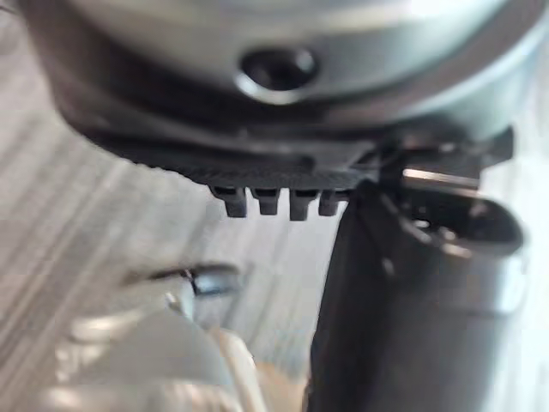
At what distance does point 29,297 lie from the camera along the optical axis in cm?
50.6

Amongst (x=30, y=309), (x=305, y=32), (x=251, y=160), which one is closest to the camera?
(x=305, y=32)

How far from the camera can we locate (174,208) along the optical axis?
0.603 m

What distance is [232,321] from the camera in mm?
623

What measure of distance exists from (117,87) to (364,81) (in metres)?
0.046

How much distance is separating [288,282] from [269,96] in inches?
26.01

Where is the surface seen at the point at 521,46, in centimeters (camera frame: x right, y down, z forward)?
(3.7, -2.7, 3.8)

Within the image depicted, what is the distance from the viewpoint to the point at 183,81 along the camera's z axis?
0.153 feet

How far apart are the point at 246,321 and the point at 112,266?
12.90 inches

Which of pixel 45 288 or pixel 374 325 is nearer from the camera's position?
pixel 374 325

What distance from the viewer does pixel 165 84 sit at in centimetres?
4.7

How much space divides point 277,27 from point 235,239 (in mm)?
622

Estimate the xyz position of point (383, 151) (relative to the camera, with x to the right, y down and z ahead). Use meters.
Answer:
(0.021, -0.015, 0.055)

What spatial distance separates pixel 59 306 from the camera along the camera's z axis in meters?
0.522

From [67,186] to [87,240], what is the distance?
0.403 feet

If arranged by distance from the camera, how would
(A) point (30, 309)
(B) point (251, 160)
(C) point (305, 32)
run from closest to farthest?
(C) point (305, 32)
(B) point (251, 160)
(A) point (30, 309)

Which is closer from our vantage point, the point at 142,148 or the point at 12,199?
the point at 142,148

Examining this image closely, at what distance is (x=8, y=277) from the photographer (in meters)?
0.497

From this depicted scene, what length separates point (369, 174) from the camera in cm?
6.1

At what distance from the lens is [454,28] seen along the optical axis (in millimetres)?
40

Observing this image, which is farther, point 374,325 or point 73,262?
point 73,262

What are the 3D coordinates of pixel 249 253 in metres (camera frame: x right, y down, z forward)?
(-0.094, 0.087, 0.653)

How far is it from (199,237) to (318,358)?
0.598 metres
